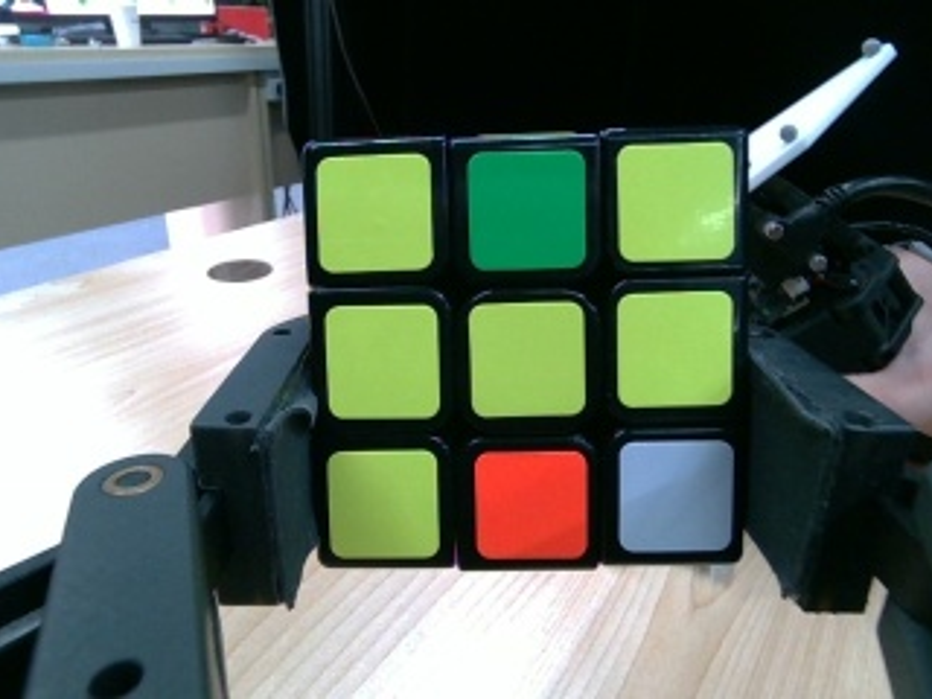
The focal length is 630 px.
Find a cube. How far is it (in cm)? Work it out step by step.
Location: (528, 350)
Endpoints: (312, 356), (743, 344)
Apparent span = sqrt((743 - 312)**2 + (356 - 344)**2) = 431 px
Real span ~ 5.9 cm
Depth = focal length * real span / apparent span = 630 * 5.9 / 431 = 8.6 cm
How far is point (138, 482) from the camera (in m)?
0.07
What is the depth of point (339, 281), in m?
0.09
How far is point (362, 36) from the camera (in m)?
1.44
